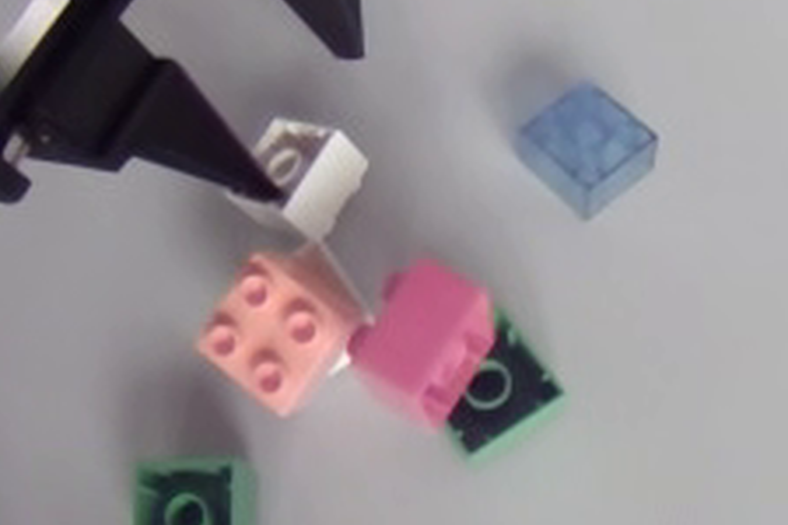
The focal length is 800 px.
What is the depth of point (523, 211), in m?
0.253
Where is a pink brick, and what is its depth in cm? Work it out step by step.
Position in the image: (422, 351)
Edge pixels: (386, 401), (460, 282)
Size in pixels = √((460 − 386)² + (401 − 282)²) = 140 px
Physical size ≈ 3.3 cm
Distance from the camera = focal length × physical size ÷ size in pixels = 800 × 3.3 ÷ 140 = 18.9 cm
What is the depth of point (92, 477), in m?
0.240
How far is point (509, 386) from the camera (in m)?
0.212
